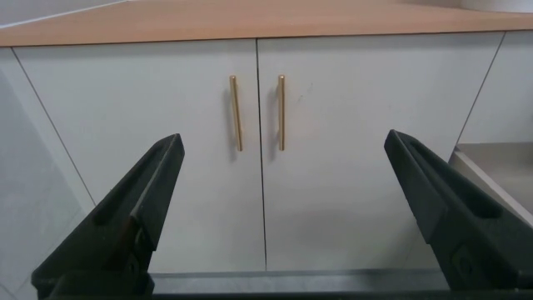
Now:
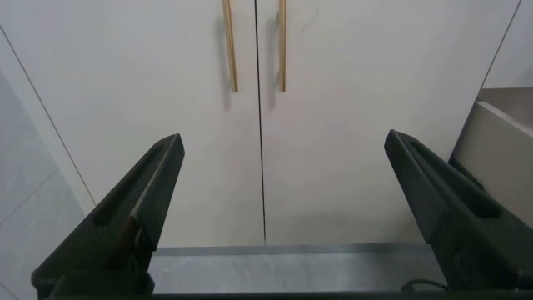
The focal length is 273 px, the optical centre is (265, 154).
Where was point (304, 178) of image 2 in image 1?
[301, 216]
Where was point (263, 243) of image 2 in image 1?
[264, 269]
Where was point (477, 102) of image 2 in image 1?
[454, 152]
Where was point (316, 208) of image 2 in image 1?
[313, 240]
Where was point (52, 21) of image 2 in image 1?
[81, 92]
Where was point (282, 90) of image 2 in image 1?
[282, 149]
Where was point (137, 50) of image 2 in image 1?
[154, 115]
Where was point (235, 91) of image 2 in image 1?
[240, 149]
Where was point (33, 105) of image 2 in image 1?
[60, 157]
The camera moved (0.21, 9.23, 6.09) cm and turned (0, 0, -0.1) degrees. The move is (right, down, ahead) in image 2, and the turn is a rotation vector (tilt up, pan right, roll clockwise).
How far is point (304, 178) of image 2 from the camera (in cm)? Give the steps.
In image 1: (301, 216)
Lens distortion: small
Without the rotation = (301, 216) rotated by (0, 0, 0.1) degrees = (301, 216)
Disparity in y = 216 - 178 = 38 px
Pixels from centre = 216 - 154 = 62 px
Depth = (focal length * move down - pixels from centre * move ahead) / disparity = (273 * 9.23 - 62 * 6.09) / 38 = (2519.79 - 377.58) / 38 = 2142.21 / 38 = 56.4 cm
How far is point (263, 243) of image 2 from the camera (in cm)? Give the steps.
In image 1: (264, 269)
Lens distortion: small
Without the rotation = (264, 269) rotated by (0, 0, 0.1) degrees = (264, 269)
Disparity in y = 269 - 243 = 26 px
Pixels from centre = 269 - 154 = 115 px
Depth = (focal length * move down - pixels from centre * move ahead) / disparity = (273 * 9.23 - 115 * 6.09) / 26 = (2519.79 - 700.35) / 26 = 1819.44 / 26 = 70.0 cm
